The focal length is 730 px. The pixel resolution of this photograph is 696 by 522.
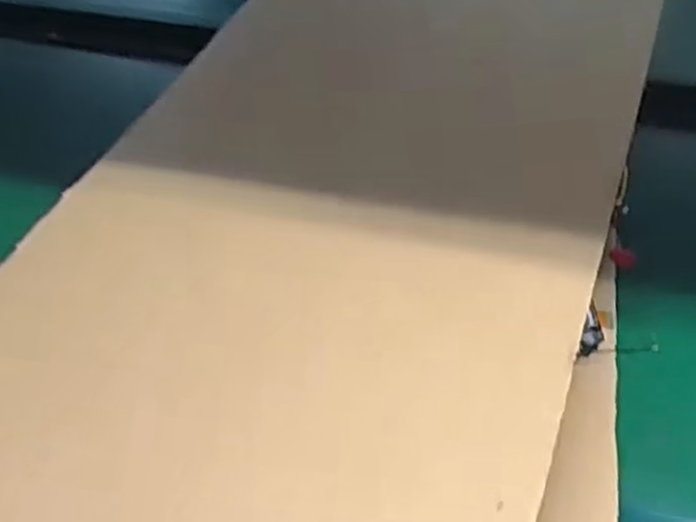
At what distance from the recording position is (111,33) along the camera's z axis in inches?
25.63

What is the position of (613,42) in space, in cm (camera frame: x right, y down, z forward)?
(17.3, -14.2, 46.5)

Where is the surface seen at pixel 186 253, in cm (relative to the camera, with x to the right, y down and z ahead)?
(-8.5, -0.4, 38.9)

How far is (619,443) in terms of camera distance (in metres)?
0.365

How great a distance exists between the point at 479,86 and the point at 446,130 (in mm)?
40

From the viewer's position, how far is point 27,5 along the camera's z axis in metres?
0.649

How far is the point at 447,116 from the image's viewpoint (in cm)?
45.6

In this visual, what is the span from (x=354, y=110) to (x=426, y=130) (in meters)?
0.048

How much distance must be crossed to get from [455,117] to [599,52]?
0.343ft

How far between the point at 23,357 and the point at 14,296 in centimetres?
3.2

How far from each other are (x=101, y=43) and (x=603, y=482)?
540mm

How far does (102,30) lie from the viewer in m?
0.650

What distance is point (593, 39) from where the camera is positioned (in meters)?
0.467

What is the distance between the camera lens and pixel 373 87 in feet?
1.537

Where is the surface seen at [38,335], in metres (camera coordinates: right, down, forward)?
(-0.158, 0.038, 0.381)

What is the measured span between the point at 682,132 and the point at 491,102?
168 millimetres

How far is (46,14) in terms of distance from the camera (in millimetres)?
649

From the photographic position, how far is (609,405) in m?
0.376
